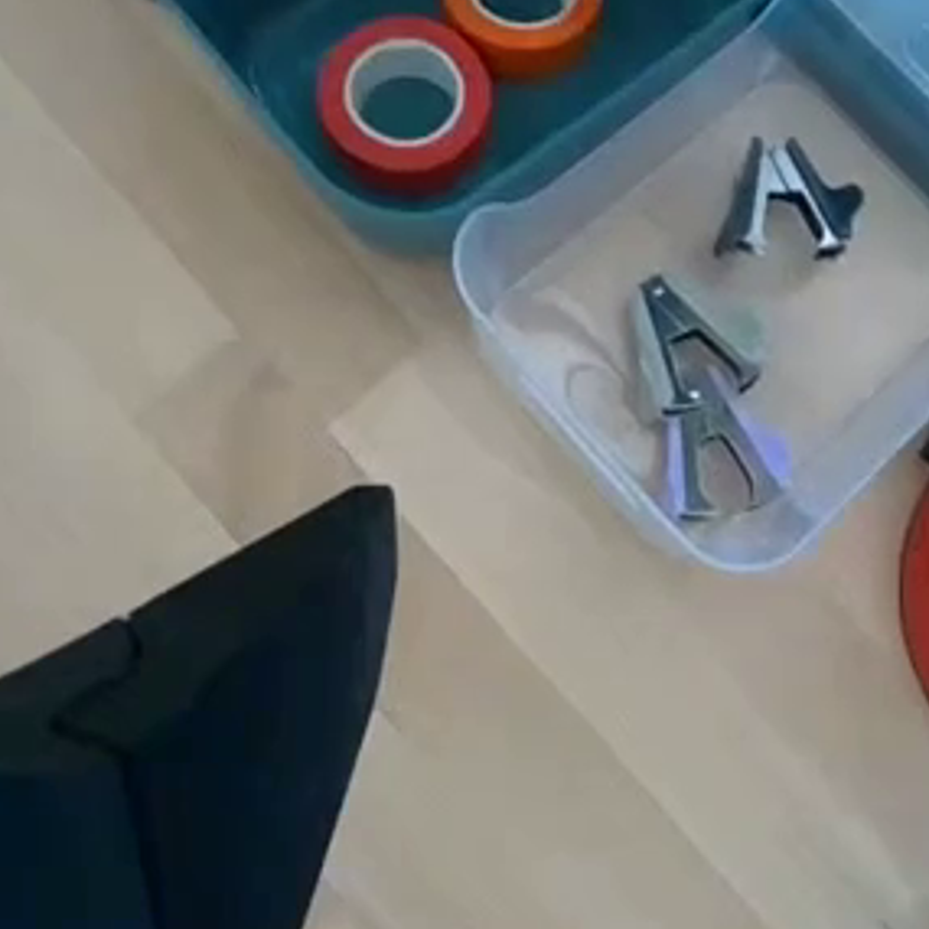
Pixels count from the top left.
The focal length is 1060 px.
Input: How much is the width of the red tape roll near [402, 47]?
[A] 11 cm
[B] 19 cm
[C] 6 cm
Output: C
